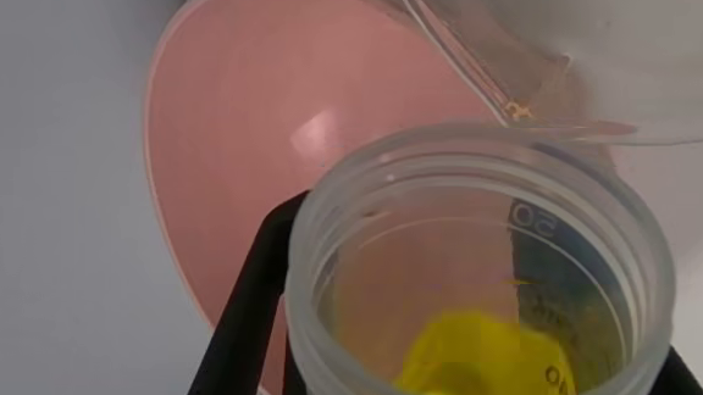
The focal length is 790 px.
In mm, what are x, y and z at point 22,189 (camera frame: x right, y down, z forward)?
(-121, -2, 290)

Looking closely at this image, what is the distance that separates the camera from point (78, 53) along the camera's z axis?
0.293 meters

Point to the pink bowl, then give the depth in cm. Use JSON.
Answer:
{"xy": [242, 134], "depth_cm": 26.1}

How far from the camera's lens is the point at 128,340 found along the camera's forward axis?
1.154ft

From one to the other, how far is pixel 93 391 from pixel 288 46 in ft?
0.633

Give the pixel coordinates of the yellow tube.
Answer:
[479, 304]

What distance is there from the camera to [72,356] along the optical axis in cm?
33.0

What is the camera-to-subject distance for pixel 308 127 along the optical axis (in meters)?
0.268

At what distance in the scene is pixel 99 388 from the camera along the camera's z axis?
346 millimetres

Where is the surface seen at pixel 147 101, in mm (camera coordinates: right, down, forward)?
(-59, -27, 232)

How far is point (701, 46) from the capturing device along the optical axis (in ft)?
0.675

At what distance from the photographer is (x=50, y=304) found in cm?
31.4

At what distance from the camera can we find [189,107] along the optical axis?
0.242 m
